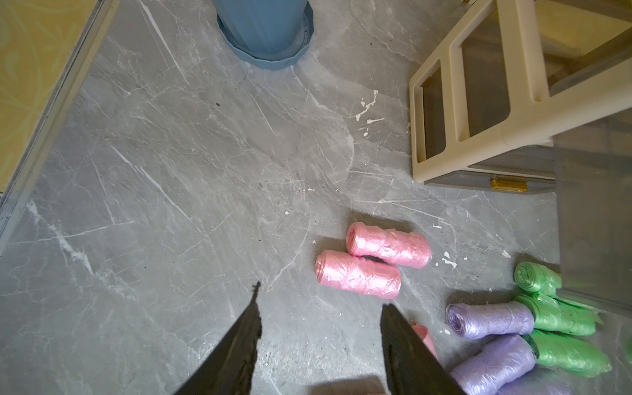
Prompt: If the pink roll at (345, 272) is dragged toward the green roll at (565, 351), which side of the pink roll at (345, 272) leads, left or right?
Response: right

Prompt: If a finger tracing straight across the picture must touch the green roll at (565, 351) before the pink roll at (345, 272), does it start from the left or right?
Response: right

